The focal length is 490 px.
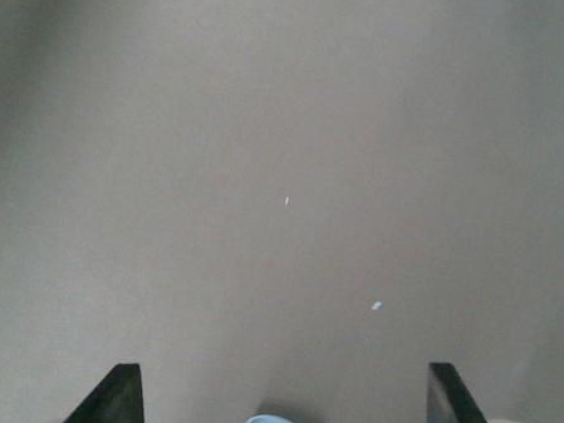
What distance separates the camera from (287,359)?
56.0 cm

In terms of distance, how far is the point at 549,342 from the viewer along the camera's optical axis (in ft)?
1.88

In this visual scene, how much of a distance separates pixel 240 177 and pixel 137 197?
0.376ft

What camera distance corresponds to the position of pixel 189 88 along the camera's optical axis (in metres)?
0.54

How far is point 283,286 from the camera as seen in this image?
21.87 inches

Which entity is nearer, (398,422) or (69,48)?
(69,48)

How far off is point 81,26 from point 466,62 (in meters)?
0.43

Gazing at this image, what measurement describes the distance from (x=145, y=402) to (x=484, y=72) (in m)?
0.54

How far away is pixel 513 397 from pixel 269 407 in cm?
29.6

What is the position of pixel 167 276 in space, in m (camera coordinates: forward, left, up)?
(0.549, 0.126, -0.073)

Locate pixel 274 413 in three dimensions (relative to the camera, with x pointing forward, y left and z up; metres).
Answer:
(0.563, 0.008, -0.234)

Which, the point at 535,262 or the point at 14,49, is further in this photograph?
the point at 535,262

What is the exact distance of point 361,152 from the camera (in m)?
0.55

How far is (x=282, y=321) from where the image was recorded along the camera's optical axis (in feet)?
1.83

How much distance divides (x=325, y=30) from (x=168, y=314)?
36.3 cm

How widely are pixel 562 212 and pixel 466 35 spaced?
240 millimetres

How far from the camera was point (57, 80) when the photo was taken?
0.53 meters

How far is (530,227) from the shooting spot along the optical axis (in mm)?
565

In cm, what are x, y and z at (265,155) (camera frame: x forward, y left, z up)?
(54.6, 1.8, 6.3)

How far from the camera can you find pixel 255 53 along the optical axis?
53.9 centimetres
